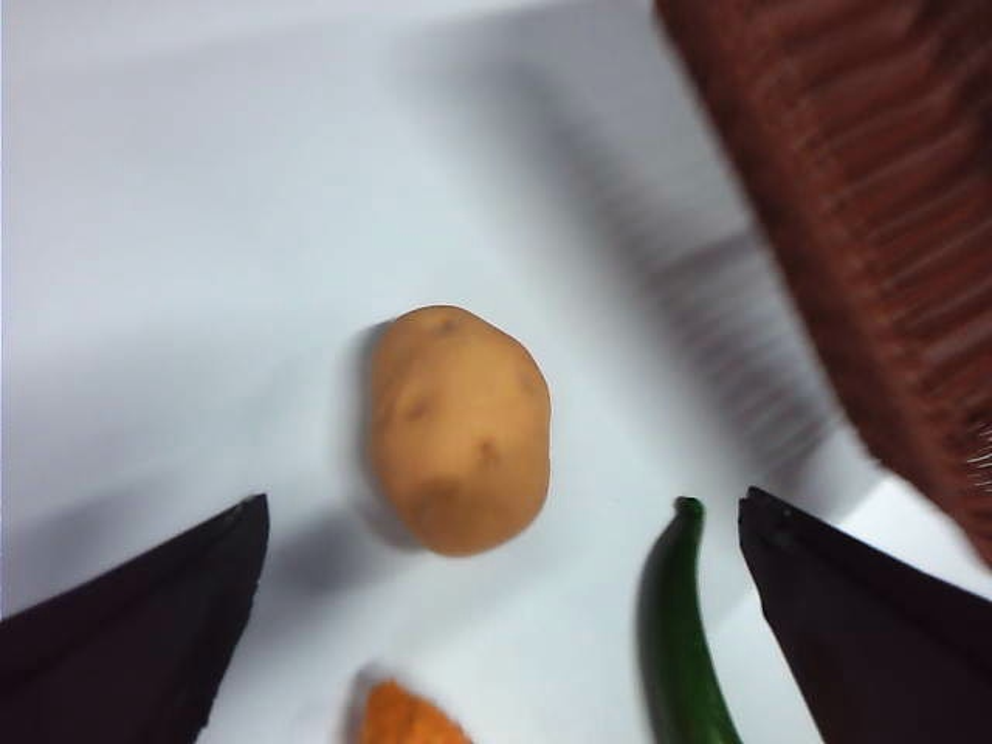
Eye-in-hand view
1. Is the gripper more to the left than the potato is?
No
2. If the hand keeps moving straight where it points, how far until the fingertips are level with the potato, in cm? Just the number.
9.1
